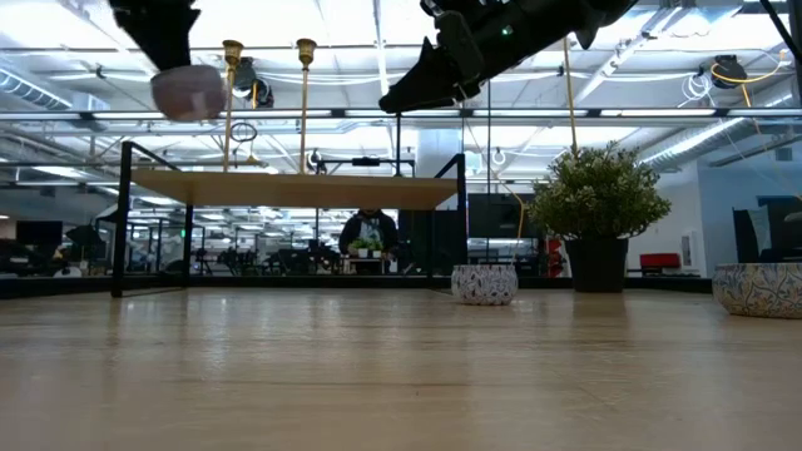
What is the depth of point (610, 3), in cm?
38.6
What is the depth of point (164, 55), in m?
0.371
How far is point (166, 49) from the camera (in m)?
0.370
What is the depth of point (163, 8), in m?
0.345
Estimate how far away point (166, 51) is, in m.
0.371
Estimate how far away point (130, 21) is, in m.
0.335
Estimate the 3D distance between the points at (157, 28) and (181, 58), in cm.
2.9
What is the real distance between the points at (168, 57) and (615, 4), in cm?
42.0
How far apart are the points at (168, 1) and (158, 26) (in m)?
0.030
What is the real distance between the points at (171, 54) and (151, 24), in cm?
2.7
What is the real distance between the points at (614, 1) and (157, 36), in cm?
42.0
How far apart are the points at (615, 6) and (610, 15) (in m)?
0.014
